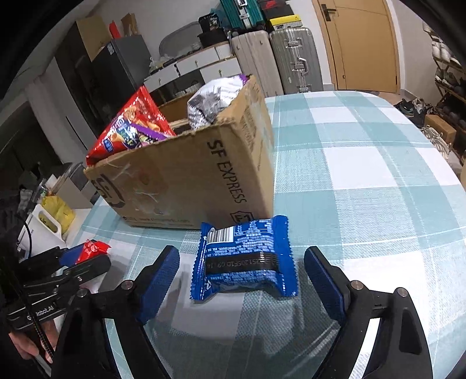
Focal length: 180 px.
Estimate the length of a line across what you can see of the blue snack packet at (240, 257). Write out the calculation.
Real size ~ 7.2 cm
Edge pixels: (195, 259), (292, 255)
Size in the image = sqrt((292 - 195)**2 + (259 - 255)**2) = 97 px
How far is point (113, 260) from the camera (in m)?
0.187
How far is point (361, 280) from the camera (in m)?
0.098
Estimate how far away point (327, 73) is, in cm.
135.9
